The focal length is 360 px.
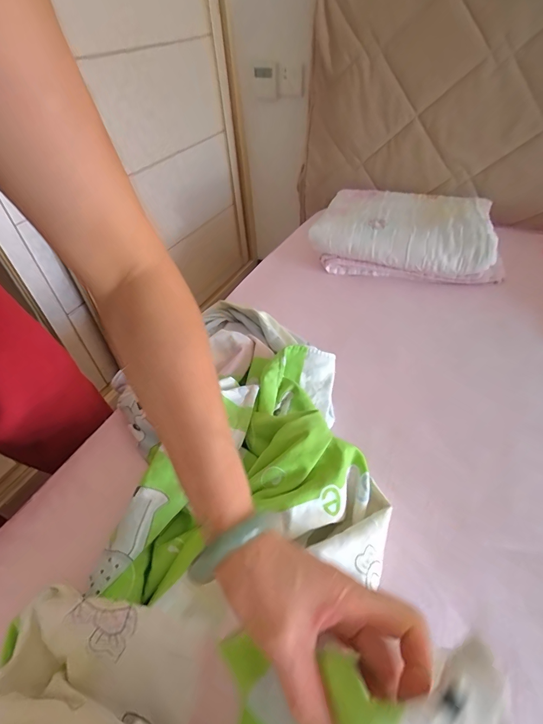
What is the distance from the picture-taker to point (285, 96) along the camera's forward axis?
113.9 cm

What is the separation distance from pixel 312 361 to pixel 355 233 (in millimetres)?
408

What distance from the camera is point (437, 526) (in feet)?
1.56

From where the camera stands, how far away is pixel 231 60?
3.743 ft

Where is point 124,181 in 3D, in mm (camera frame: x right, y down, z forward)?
(-100, -123, 248)

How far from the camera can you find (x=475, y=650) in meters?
0.18

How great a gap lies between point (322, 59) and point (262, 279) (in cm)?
59.1

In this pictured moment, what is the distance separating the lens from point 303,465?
440mm

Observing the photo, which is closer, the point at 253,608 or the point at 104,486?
the point at 253,608

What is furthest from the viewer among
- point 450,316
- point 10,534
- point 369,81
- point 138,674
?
point 369,81

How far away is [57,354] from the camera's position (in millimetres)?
551

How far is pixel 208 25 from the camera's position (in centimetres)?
106.8

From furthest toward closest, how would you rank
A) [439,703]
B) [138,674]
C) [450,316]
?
[450,316], [138,674], [439,703]

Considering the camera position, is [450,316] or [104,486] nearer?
[104,486]

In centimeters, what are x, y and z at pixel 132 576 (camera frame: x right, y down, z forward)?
(-16.1, 25.0, 42.4)

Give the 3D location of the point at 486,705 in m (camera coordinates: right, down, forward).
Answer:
(0.098, 0.157, 0.167)

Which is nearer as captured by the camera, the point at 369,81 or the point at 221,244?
the point at 369,81

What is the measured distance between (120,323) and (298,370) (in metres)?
0.36

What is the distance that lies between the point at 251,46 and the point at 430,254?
0.89 meters

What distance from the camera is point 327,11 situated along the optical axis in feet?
2.98

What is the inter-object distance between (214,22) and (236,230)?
624mm

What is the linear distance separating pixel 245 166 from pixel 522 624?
147.3 cm

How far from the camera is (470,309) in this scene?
798mm
